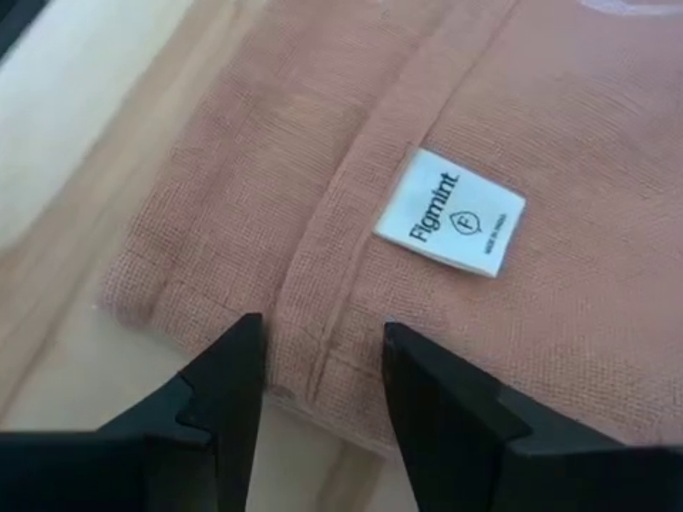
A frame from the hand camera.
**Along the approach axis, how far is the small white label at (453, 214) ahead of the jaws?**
13mm.

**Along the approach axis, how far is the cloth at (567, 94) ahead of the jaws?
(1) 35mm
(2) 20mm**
1

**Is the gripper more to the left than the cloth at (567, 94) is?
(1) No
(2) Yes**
2

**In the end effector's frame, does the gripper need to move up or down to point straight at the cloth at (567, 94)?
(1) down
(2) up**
2

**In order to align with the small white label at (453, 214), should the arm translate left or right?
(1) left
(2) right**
2

